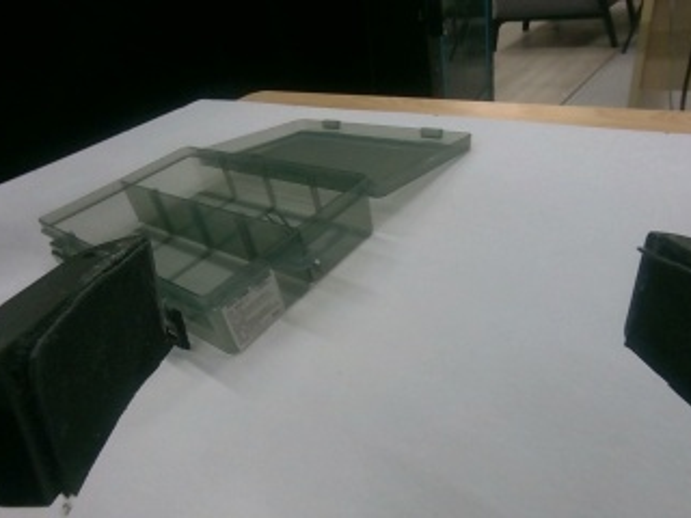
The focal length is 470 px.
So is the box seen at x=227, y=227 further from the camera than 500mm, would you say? No.
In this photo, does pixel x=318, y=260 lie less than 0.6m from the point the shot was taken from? Yes.
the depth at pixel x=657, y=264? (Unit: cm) Approximately 7.7cm.
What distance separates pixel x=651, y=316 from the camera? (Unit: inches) Approximately 3.1in.
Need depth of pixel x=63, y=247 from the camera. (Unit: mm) Approximately 308mm.
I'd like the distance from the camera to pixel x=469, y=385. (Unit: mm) Approximately 199mm.
